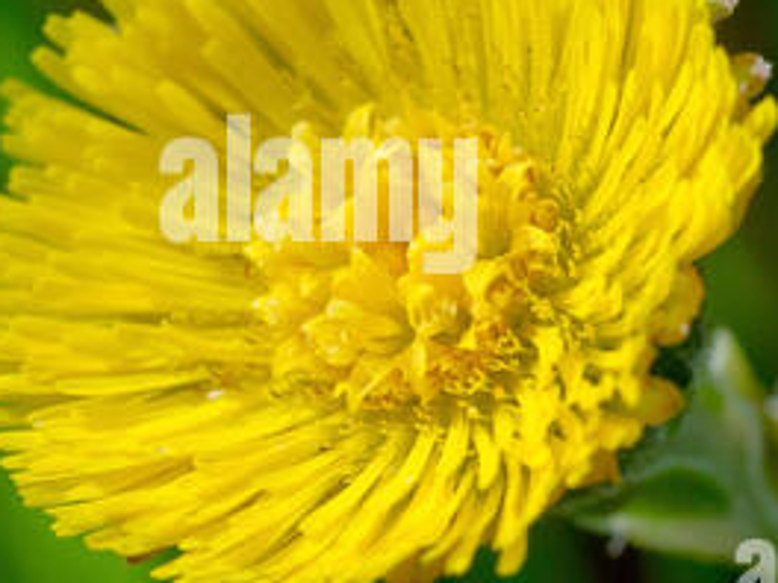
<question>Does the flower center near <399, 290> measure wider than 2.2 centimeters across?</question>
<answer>No.</answer>
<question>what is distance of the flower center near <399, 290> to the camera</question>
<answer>7.8 centimeters.</answer>
